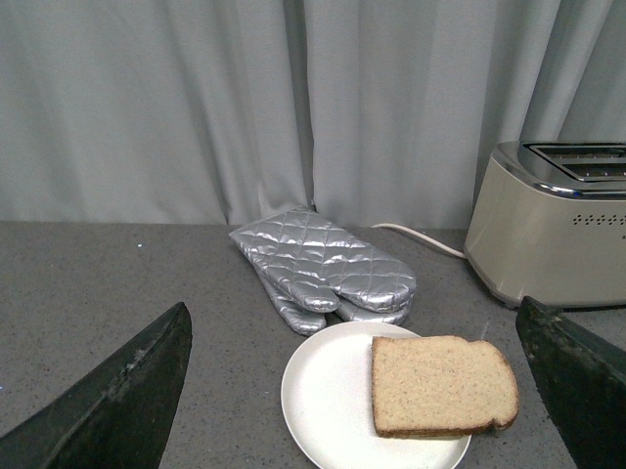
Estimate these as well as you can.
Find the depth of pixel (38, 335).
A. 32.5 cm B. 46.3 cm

B. 46.3 cm

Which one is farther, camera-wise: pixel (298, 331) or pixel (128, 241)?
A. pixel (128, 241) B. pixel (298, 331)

A. pixel (128, 241)

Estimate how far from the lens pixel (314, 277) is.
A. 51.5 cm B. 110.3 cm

A. 51.5 cm

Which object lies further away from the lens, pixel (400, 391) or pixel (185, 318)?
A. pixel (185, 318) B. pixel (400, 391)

B. pixel (400, 391)

